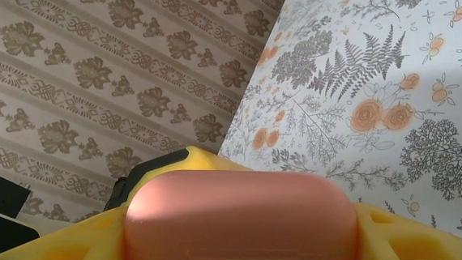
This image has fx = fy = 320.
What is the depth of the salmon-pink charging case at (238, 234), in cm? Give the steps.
True size ~ 5.4 cm
Opposite edges: (125, 234), (356, 234)
Apparent size = 356 - 125 = 231 px
Distance = focal length * true size / apparent size = 320 * 5.4 / 231 = 7.5 cm
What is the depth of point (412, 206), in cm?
25.9
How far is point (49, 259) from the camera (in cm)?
6.6
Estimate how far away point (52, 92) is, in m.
0.61
